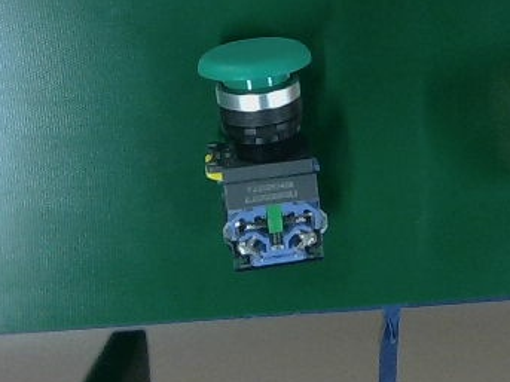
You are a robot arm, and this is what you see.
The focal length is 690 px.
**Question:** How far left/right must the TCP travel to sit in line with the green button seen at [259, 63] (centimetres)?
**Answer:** left: 2.7 cm

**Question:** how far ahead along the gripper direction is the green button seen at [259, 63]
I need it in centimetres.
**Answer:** about 7.8 cm

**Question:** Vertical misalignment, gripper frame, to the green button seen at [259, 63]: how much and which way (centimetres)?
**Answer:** up: 5.9 cm

